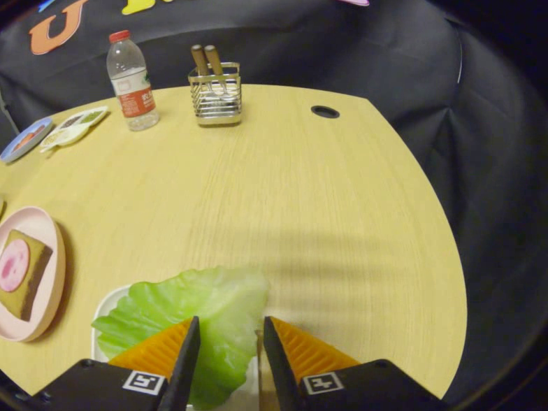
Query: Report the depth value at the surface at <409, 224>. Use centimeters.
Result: approx. 24.5 cm
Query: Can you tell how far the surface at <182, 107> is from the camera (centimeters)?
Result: approx. 40.0 cm
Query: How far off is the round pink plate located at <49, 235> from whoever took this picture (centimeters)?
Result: approx. 16.1 cm
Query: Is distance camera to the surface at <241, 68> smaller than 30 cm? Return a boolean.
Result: false
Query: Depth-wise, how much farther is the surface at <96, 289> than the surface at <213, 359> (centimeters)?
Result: approx. 2.7 cm
